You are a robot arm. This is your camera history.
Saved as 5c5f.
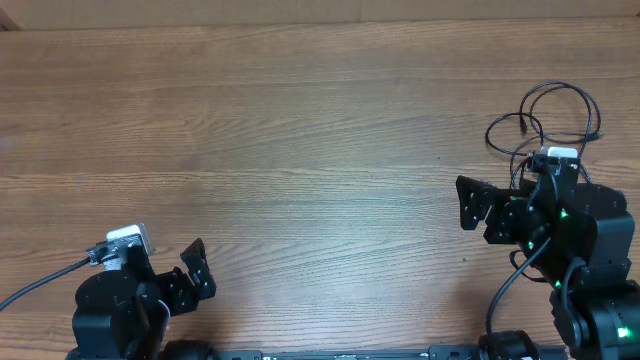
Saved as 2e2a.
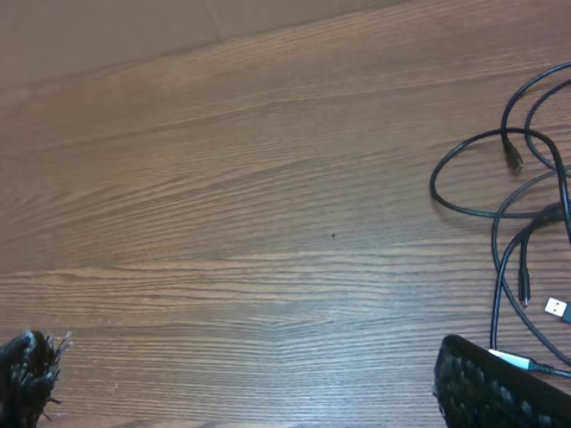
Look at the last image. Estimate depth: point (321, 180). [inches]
17.8 in
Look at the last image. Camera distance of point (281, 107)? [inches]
20.3 in
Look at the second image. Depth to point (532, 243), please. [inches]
14.8 in
